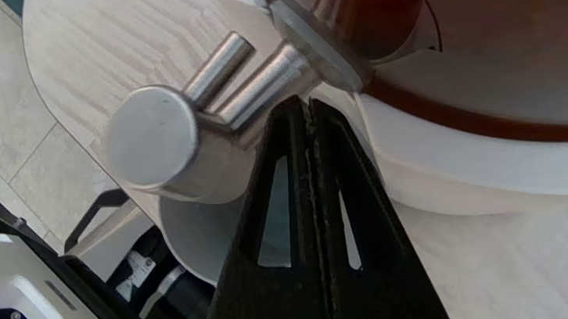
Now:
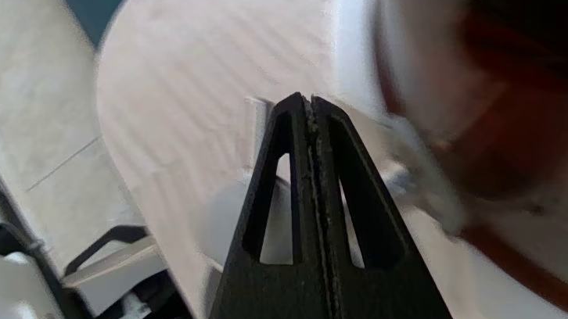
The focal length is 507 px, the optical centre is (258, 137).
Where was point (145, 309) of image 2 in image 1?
[149, 263]
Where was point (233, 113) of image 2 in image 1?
[168, 48]
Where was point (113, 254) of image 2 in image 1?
[107, 220]
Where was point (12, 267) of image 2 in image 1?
[1, 248]
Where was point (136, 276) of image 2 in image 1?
[132, 236]
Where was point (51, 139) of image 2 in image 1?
[17, 128]
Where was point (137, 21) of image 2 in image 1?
out of view
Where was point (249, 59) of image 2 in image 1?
out of view
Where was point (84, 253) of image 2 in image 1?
[79, 226]
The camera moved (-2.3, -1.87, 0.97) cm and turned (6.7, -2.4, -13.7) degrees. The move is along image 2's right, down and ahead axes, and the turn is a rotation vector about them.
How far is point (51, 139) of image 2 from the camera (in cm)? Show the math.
Match in image 1: (17, 128)
Lens distortion: small
Corrected for the turn = (17, 128) rotated by (-6.7, 2.4, 13.7) degrees = (45, 133)
Disparity in x = 45 − 51 = -6 px, too small to triangulate
Depth ≈ 142.2 cm
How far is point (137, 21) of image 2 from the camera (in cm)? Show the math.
Match in image 1: out of view, so can't triangulate
Depth ≈ 47.2 cm
